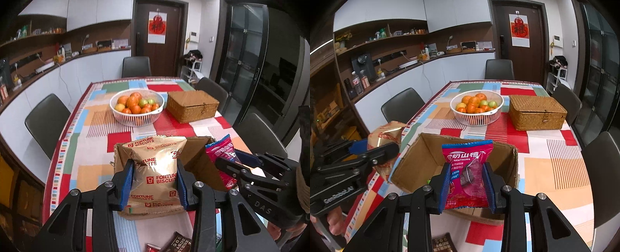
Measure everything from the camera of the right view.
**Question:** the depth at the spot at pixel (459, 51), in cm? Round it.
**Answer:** 164 centimetres from the camera.

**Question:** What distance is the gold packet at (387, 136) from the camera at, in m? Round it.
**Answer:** It's roughly 0.13 metres from the lens.

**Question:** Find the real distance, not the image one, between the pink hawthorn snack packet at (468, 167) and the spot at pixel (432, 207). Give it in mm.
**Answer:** Looks like 62 millimetres.

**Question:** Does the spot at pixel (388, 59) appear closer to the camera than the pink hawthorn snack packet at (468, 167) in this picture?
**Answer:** No

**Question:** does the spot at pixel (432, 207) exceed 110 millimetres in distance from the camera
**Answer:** No

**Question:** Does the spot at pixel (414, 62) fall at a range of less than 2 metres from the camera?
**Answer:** Yes

